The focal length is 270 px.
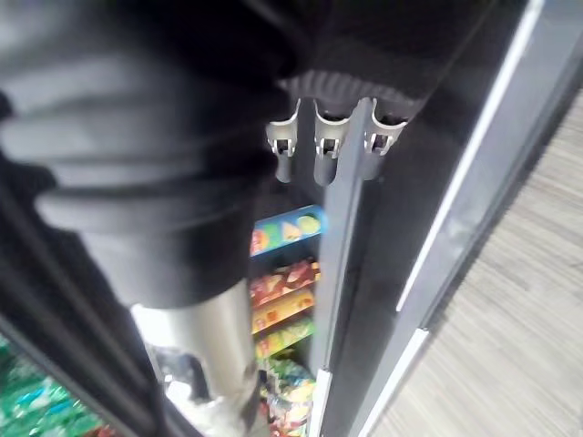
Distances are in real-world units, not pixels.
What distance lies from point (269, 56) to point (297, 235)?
0.552 metres

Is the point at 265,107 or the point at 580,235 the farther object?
the point at 580,235

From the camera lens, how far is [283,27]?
65mm

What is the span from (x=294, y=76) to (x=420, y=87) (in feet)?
0.120

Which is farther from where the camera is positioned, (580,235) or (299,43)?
(580,235)

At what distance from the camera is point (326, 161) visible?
0.170 metres

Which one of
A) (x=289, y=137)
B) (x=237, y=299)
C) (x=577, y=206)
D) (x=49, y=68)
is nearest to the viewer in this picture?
(x=49, y=68)

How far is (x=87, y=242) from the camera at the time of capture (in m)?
0.071

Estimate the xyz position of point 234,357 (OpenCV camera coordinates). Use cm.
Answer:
(-1.6, 4.3, 9.1)

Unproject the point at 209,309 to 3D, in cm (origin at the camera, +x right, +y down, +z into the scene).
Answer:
(-2.1, 2.3, 7.9)

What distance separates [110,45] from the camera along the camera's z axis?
1.78 inches

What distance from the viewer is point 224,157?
0.062 metres

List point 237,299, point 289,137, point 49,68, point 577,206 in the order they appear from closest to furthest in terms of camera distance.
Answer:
point 49,68 < point 237,299 < point 289,137 < point 577,206

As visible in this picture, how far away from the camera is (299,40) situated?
69 millimetres

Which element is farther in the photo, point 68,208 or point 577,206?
point 577,206

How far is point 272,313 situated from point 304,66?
2.285 ft

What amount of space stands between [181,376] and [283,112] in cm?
8.5

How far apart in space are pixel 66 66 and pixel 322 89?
61 mm

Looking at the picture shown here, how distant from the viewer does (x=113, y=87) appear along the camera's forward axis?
0.049 meters

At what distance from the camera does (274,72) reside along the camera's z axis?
0.062 metres

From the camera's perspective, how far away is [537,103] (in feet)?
1.514

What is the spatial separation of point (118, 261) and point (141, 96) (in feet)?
0.137

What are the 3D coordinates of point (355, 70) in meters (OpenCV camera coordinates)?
(0.019, -0.043, 0.075)
